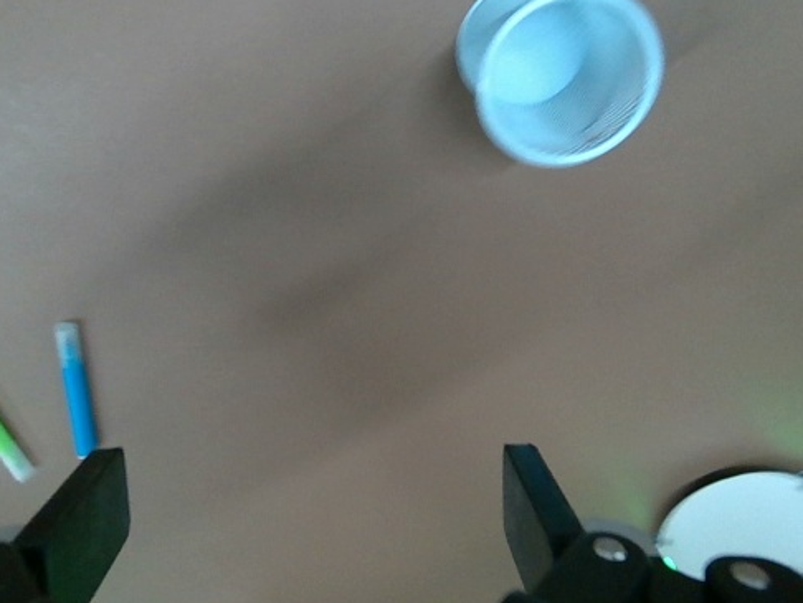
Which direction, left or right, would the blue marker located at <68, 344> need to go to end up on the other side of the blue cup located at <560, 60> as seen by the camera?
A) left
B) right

B

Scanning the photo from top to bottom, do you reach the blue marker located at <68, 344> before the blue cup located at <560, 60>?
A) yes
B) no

B

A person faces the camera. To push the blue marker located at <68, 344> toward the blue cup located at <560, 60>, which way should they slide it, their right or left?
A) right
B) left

B

